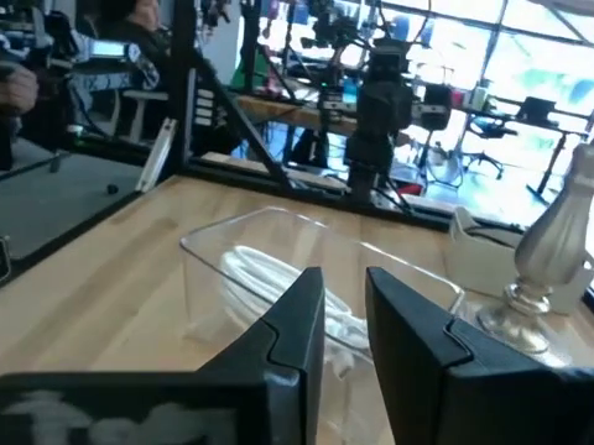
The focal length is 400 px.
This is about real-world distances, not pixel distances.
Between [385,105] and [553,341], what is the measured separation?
38.2 cm

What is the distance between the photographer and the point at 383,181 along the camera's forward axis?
0.773 m

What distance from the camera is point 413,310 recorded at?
79mm

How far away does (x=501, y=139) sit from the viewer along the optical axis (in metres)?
3.842

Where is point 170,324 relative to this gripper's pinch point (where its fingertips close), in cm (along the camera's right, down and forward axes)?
(-14.2, 8.4, 30.4)

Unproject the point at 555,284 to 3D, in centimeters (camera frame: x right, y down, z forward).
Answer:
(25.4, 6.1, 38.8)

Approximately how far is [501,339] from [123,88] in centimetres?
87.8

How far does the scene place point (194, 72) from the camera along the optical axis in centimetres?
71.8

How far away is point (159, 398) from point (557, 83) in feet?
15.589

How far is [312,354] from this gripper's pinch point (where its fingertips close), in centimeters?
4.0

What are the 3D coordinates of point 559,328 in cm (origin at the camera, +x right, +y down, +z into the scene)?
(34.8, 14.0, 52.0)

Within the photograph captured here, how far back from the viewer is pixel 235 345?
6.7cm

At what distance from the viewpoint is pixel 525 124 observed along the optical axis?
3487 mm

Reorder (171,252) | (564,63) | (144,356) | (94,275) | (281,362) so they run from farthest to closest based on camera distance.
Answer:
(564,63) → (171,252) → (94,275) → (144,356) → (281,362)

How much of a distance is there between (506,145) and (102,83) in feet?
12.818

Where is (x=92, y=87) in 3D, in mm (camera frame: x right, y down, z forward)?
(-408, -271, 821)

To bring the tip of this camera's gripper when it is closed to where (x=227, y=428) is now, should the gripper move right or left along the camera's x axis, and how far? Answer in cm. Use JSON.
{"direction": "left", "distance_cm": 2.1}

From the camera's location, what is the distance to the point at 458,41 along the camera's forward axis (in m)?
4.079

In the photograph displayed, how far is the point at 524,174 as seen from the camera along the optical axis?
3.914m

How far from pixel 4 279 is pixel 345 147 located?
0.538 meters

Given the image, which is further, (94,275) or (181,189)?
(181,189)

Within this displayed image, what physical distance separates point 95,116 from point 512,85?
165.30 inches

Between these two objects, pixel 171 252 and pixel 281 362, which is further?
pixel 171 252

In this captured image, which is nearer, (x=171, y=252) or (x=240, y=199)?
(x=171, y=252)

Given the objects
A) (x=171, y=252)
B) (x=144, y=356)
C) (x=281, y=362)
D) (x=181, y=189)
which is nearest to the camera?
(x=281, y=362)

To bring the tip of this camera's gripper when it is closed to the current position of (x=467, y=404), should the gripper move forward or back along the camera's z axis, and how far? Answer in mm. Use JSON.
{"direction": "back", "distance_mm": 54}

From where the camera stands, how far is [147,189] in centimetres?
70.5
